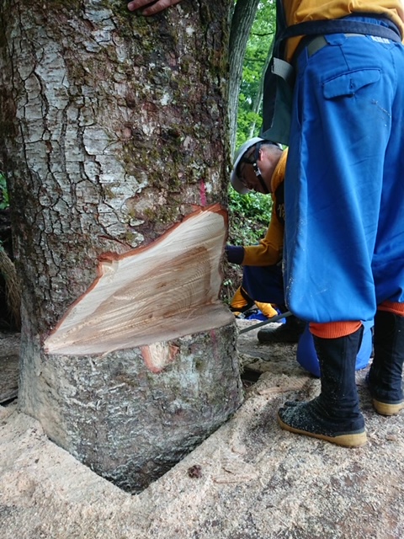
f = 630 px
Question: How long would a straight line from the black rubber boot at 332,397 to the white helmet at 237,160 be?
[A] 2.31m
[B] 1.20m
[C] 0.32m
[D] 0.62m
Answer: [B] 1.20m

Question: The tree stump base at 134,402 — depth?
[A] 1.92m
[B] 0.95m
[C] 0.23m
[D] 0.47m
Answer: [A] 1.92m

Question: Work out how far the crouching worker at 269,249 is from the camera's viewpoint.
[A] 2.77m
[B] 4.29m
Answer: [A] 2.77m

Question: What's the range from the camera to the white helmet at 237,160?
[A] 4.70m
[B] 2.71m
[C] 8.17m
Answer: [B] 2.71m

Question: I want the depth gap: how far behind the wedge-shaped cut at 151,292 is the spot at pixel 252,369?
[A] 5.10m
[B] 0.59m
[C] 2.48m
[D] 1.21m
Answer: [B] 0.59m

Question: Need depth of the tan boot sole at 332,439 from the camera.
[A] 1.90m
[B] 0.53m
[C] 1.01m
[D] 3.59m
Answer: [A] 1.90m

